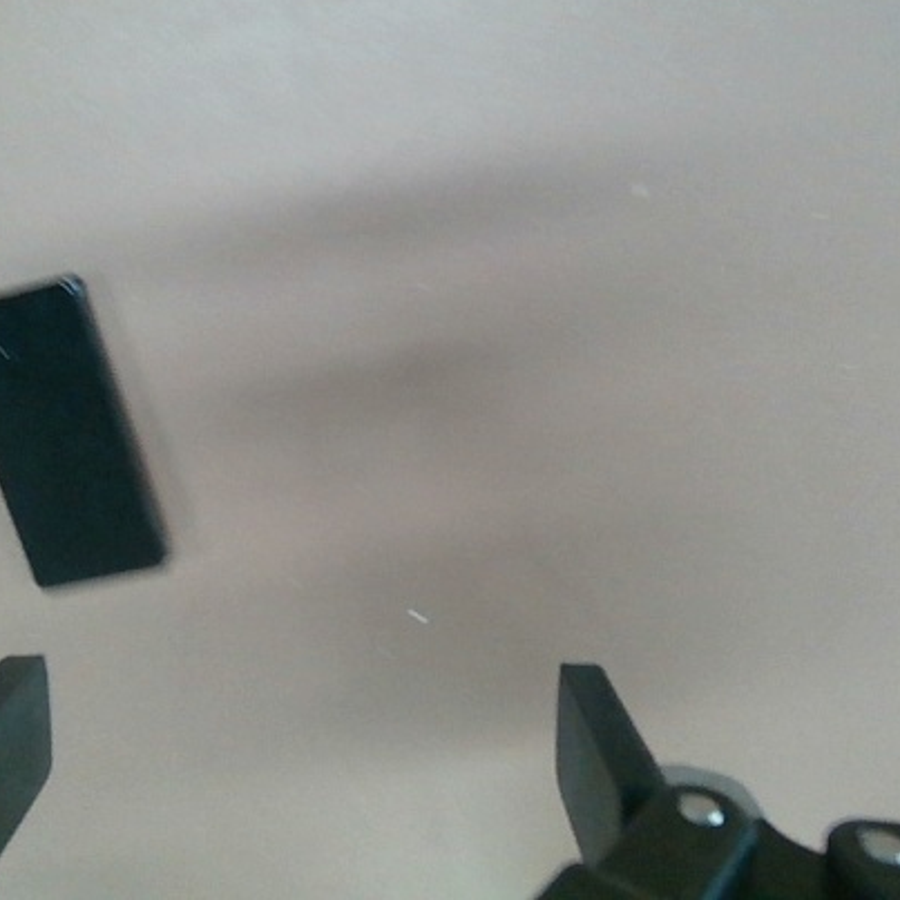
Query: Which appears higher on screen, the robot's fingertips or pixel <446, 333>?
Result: Pixel <446, 333>
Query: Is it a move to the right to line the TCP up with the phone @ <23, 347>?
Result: No
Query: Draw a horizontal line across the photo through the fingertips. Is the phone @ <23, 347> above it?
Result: Yes
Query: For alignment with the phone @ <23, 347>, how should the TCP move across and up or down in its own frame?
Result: 16 cm left, 4 cm up
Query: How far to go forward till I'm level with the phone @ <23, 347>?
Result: 26 cm
